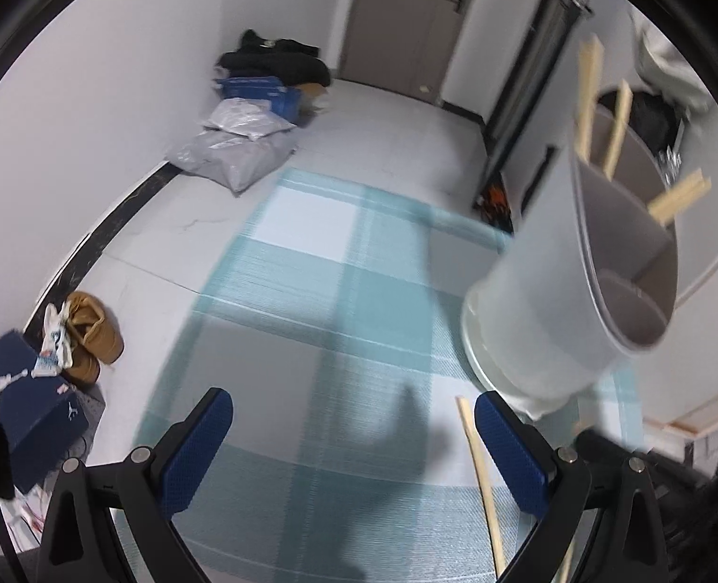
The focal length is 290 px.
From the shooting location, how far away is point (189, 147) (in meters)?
0.83

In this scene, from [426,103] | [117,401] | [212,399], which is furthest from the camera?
[426,103]

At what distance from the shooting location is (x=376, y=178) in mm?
1075

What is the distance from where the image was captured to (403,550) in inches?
4.34

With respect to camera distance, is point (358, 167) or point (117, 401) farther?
point (358, 167)

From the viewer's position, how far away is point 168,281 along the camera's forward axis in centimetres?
64.3

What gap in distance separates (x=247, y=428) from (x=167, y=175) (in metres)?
1.08

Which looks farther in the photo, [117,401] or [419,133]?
[419,133]

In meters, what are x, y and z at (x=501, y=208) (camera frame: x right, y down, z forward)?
(0.556, -0.333, 1.019)

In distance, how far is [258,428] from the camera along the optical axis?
137 millimetres

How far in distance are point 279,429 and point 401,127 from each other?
5.661 ft

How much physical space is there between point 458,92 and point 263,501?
2.58m

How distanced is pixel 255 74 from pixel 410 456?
1.21 m

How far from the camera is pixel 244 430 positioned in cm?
13.5

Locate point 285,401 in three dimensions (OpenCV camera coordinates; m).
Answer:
(-0.041, 0.061, 0.150)

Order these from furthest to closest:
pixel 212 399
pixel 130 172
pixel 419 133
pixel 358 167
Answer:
pixel 419 133
pixel 358 167
pixel 130 172
pixel 212 399

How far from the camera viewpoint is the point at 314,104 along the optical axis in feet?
4.32

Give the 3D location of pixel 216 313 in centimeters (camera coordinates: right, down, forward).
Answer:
(-9.1, 1.3, 17.1)

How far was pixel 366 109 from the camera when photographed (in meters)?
1.58

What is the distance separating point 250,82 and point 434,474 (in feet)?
4.09

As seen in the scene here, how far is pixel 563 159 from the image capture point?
0.10 meters

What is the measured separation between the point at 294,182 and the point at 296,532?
0.916 ft

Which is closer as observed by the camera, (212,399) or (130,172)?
(212,399)
